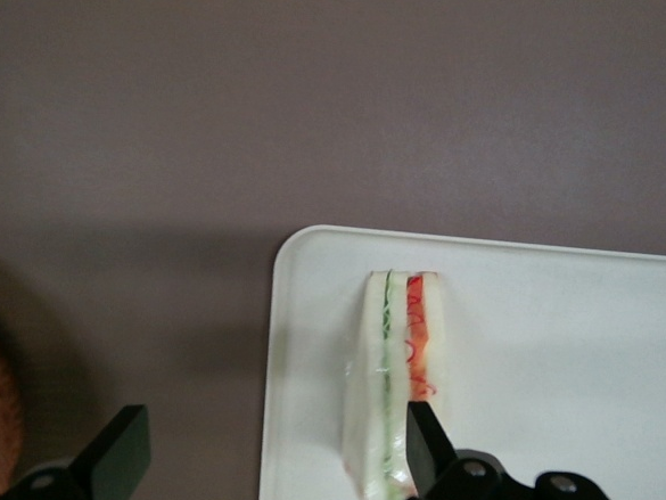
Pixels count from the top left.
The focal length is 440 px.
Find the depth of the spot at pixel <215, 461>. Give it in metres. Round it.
0.34 metres.
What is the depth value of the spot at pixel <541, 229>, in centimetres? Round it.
31 centimetres.
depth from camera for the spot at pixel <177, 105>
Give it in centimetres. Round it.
31 centimetres.
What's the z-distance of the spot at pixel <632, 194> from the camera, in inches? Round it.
12 inches.
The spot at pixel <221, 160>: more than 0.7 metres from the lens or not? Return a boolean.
False
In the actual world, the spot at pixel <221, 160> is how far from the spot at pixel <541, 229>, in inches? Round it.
9 inches.
